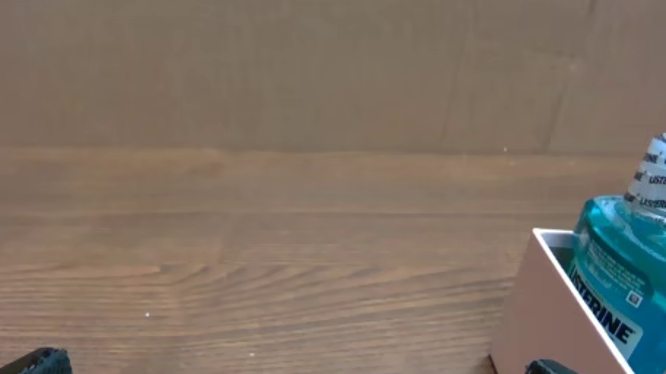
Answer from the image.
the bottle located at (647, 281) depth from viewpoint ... 21.9 centimetres
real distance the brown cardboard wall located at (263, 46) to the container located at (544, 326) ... 42.4 centimetres
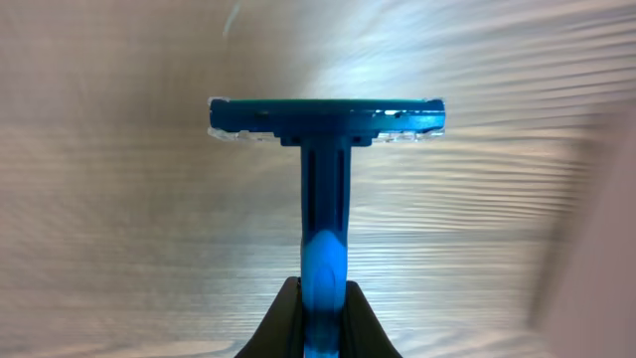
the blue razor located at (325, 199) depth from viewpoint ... 7.0 centimetres
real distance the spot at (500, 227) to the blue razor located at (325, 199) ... 20.1 centimetres
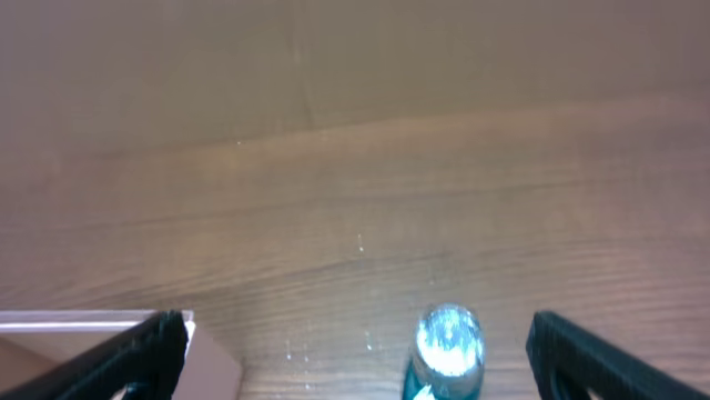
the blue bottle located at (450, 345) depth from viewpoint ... 15.6 centimetres
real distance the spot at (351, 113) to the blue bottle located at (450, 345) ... 45.1 centimetres
